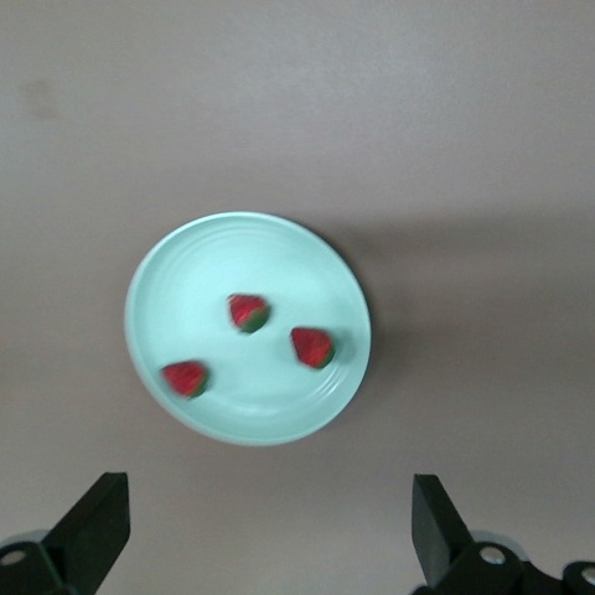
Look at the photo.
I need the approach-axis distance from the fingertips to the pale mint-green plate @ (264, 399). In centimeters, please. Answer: 25.2 centimeters.
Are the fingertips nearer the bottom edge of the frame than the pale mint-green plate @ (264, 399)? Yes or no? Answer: Yes.
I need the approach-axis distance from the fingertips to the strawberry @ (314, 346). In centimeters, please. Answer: 21.2 centimeters.
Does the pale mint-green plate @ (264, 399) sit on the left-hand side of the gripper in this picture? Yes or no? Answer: Yes.
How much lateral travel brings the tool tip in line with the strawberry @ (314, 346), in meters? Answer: Right by 0.019 meters.
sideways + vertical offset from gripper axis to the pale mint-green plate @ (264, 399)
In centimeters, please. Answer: Left by 2.3 centimeters / down by 4.4 centimeters.
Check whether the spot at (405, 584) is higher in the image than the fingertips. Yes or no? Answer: No.
